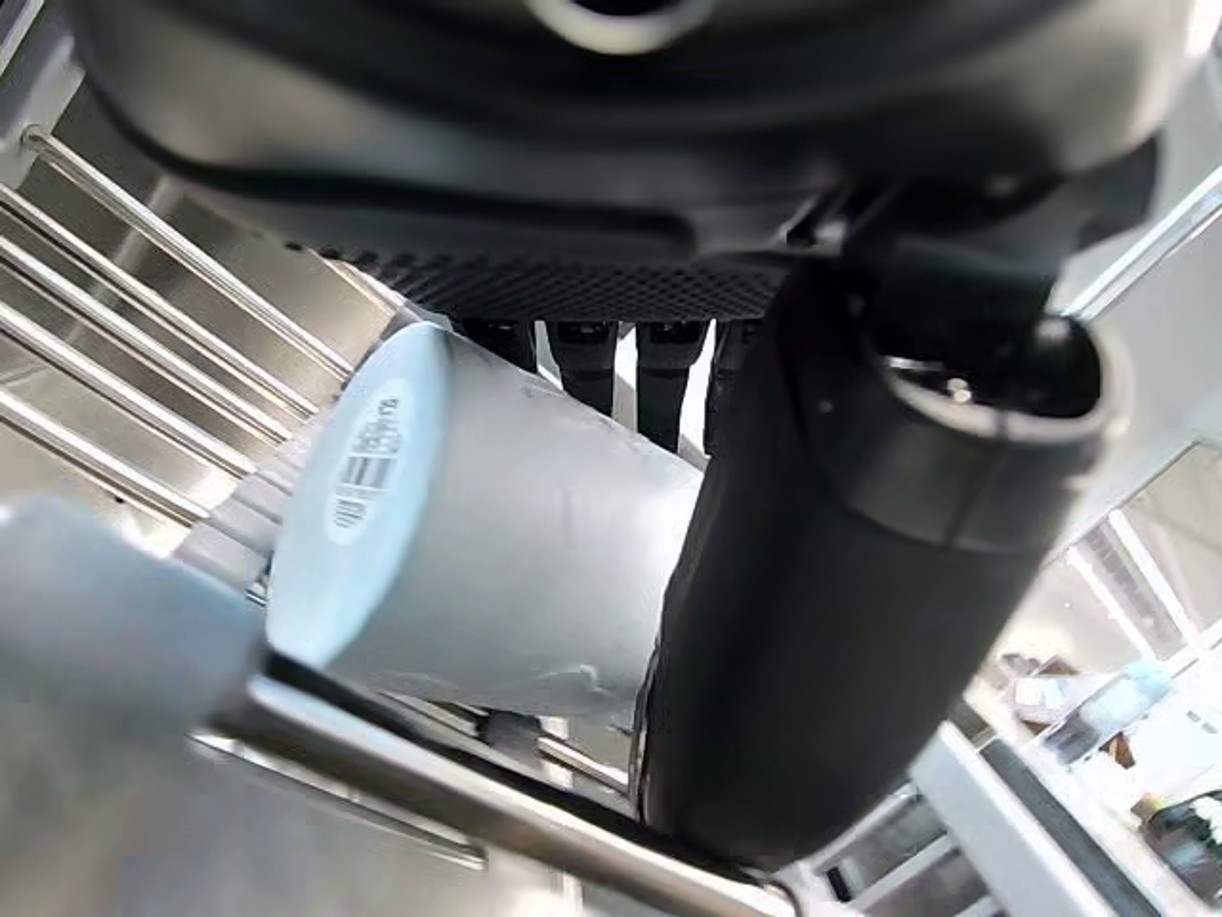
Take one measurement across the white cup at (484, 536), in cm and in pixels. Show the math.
Real size: about 5.3 cm
Endpoints: (426, 696), (541, 380)
Apparent size = sqrt((541 - 426)^2 + (696 - 380)^2) = 336 px
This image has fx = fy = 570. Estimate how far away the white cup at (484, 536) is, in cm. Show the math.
Depth = focal length * real size / apparent size = 570 * 5.3 / 336 = 9.0 cm
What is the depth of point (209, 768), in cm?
6.8
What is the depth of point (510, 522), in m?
0.084
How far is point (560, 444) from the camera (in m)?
0.092
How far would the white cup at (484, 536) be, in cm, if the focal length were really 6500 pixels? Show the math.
Depth = focal length * real size / apparent size = 6500 * 5.3 / 336 = 102.5 cm
